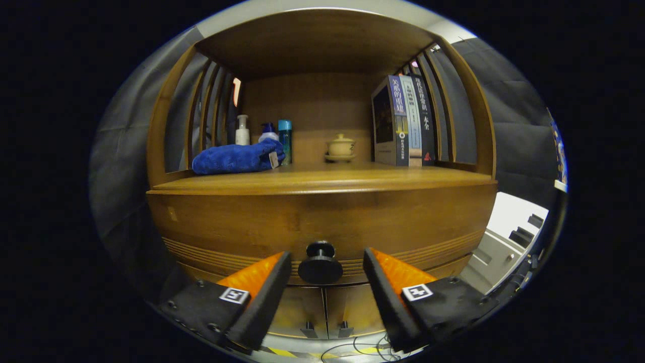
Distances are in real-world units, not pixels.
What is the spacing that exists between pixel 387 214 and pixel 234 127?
511mm

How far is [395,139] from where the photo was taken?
31.6cm

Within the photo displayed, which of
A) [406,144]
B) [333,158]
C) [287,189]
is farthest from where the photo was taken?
[333,158]

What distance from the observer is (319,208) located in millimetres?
159

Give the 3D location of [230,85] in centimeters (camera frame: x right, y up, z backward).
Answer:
(-29.7, 36.1, -33.8)

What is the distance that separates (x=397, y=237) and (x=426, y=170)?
15.0 centimetres

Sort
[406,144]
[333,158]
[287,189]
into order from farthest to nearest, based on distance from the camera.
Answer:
[333,158] → [406,144] → [287,189]

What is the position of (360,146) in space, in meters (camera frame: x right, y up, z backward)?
(0.106, 0.155, -0.510)

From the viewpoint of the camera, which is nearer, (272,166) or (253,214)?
(253,214)

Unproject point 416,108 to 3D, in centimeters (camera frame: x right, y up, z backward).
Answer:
(20.2, 20.7, -29.0)

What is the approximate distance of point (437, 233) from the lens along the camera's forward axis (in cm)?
17.5

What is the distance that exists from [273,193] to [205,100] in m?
0.36

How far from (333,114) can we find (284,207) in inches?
17.45

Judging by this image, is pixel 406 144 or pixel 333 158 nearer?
pixel 406 144

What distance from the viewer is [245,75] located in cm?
38.7

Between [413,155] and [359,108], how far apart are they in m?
0.28

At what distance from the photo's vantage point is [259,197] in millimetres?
154

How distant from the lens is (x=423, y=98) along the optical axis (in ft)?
0.93

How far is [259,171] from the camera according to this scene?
0.921ft

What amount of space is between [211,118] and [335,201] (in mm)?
405

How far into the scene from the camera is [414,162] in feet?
1.05

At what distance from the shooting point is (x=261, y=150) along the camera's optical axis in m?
0.28

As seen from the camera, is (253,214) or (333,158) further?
(333,158)
